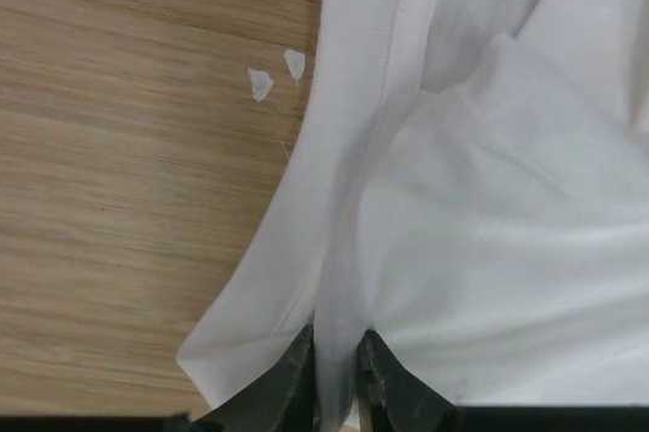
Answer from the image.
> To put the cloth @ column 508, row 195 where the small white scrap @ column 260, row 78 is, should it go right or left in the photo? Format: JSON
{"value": "left"}
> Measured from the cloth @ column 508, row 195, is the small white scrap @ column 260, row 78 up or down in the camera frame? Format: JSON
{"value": "up"}
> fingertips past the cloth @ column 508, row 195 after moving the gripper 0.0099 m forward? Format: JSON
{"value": false}
